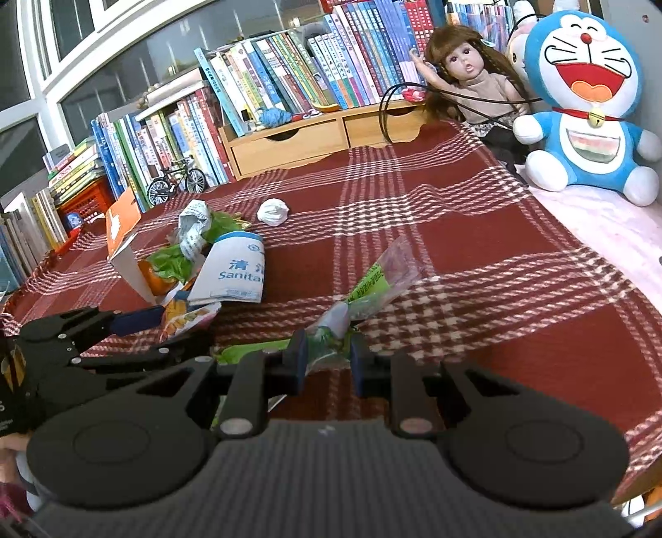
Query: Suppose someone insists the toy bicycle is not closer to the camera than the crumpled white paper ball. Are they right or wrong?
A) wrong
B) right
Result: B
Query: Suppose the photo fades out column by column, beginning on the left. Is the toy bicycle gone before the middle of the picture?
A) no
B) yes
Result: B
Query: Assuming identical actual sizes, which would cover more pixels: the crumpled white paper ball or the toy bicycle?
A) the crumpled white paper ball
B) the toy bicycle
Result: A
